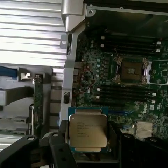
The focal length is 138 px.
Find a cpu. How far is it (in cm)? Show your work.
Pixel: (88, 129)
Endpoints: (87, 107), (87, 152)
Apparent span = 152 - 107 = 45 px
Actual span ≈ 4.3 cm
Depth = focal length * actual span / apparent span = 138 * 4.3 / 45 = 13.2 cm
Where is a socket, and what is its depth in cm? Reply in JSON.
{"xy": [131, 71], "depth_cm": 37.6}
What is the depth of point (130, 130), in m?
0.386
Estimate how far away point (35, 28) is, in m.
0.395
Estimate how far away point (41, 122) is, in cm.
37.6
